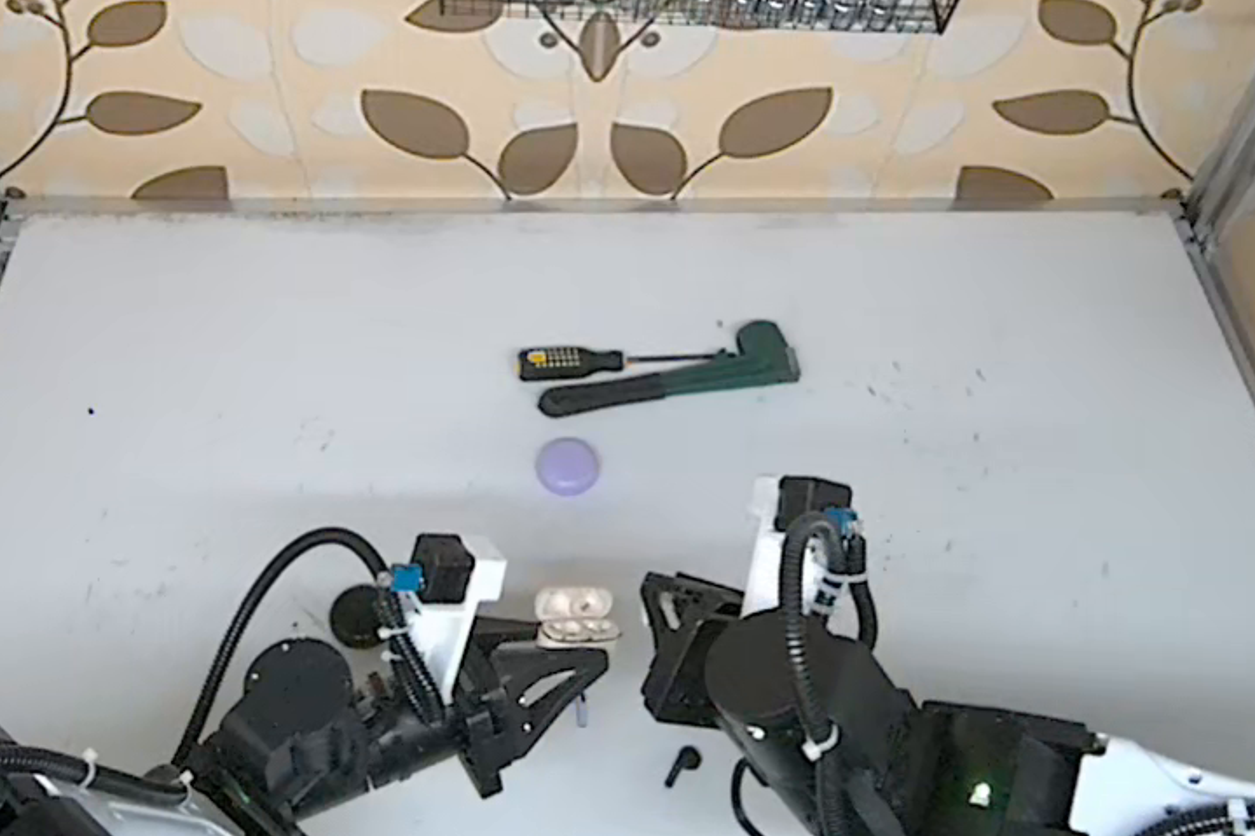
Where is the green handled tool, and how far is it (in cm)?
(590, 379), 109.1 cm
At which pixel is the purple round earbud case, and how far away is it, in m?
(568, 465), 1.040 m
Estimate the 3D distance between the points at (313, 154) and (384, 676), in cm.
62.4
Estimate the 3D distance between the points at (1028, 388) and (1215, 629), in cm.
23.9
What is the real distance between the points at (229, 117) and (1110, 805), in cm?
92.1
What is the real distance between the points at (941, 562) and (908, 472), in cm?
8.7
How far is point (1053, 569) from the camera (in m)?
0.979
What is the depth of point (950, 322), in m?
1.131
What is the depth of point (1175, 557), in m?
0.994
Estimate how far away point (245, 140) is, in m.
1.209
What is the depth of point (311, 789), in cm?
67.6
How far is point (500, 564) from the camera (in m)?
0.715
